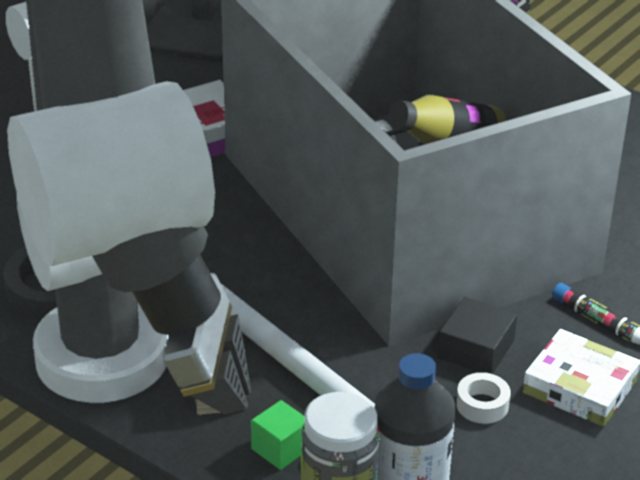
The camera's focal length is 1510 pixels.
1. dist the box at <477, 336> to the cube at <278, 434>? In feet, please.
Around 0.8 feet, point to point.
2. Give the depth of the bottle at <442, 117> relative to the camera. In feet, please.
The depth is 5.2 feet.
3. How far does the camera sit from the box at <477, 336>? In feet, please.
It's 4.8 feet away.
